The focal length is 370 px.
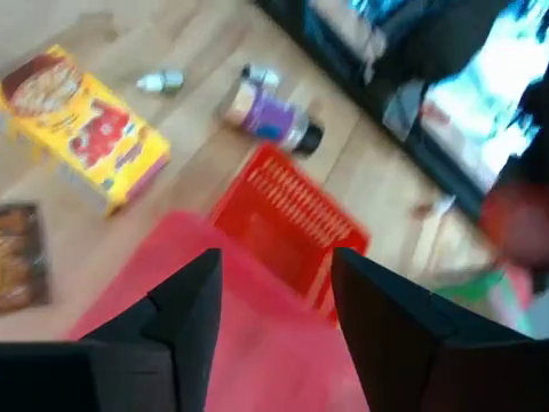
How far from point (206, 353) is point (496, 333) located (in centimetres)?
5.7

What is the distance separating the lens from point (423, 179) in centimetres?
58.3

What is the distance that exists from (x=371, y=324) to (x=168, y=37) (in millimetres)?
404

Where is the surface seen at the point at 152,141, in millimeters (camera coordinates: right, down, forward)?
(-103, -54, 307)

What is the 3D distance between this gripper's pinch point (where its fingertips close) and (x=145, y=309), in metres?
0.05

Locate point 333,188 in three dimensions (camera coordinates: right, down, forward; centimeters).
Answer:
(7.2, -2.2, 46.8)

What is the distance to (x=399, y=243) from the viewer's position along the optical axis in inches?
19.86

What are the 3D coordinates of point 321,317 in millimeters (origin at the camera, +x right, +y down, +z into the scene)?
(40, 95, 321)

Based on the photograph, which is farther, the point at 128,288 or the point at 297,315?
the point at 297,315

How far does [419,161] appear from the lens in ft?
1.88

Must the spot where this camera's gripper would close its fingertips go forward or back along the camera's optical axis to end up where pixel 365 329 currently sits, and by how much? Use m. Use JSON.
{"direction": "back", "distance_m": 0.024}

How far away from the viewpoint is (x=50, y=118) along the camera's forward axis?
264 millimetres

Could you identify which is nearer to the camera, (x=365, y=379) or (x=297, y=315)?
(x=365, y=379)

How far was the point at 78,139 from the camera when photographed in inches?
10.69

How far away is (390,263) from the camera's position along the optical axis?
48.3cm

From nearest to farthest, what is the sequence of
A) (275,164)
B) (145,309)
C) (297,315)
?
(145,309) → (297,315) → (275,164)

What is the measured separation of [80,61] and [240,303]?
0.897 feet

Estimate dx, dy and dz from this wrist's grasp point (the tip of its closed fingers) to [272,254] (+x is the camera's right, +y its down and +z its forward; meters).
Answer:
(-0.006, 0.032, 0.277)

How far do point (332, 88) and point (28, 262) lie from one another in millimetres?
427

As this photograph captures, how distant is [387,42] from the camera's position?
491mm

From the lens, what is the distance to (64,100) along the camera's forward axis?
0.898ft

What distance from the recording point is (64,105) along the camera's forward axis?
0.27 metres

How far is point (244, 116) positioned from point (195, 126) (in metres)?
0.05

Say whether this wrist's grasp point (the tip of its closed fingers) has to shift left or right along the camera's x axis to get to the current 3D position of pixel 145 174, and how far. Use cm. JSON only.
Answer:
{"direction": "left", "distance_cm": 10.8}

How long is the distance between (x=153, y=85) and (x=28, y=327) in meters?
0.24

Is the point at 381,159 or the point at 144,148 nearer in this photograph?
the point at 144,148

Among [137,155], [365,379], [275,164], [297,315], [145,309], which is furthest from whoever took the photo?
[275,164]
